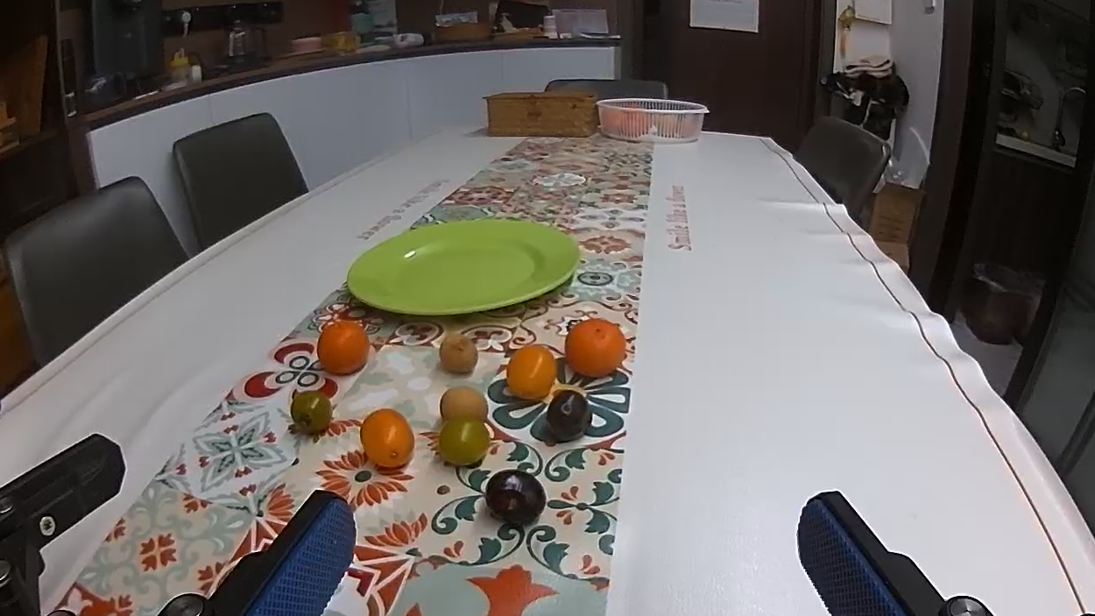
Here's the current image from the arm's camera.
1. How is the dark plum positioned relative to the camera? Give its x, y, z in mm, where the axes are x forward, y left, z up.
(249, 30, -77)
